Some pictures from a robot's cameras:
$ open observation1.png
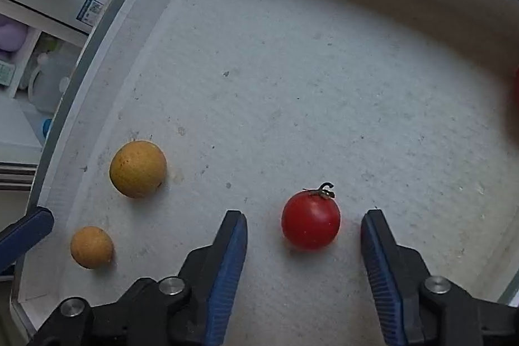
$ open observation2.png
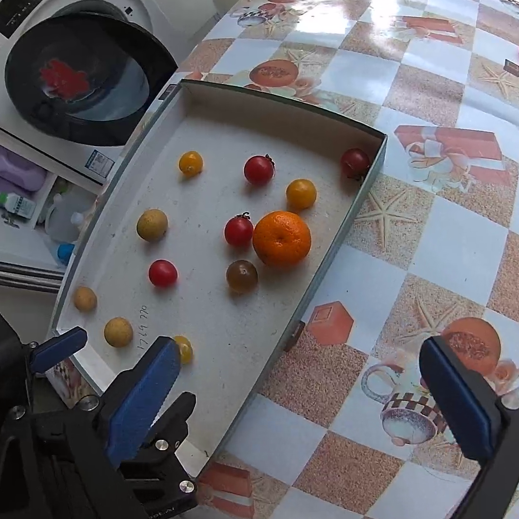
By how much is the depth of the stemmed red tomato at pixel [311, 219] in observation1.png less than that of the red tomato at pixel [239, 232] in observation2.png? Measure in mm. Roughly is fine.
93 mm.
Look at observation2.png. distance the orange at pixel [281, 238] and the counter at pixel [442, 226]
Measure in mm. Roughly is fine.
Approximately 119 mm.
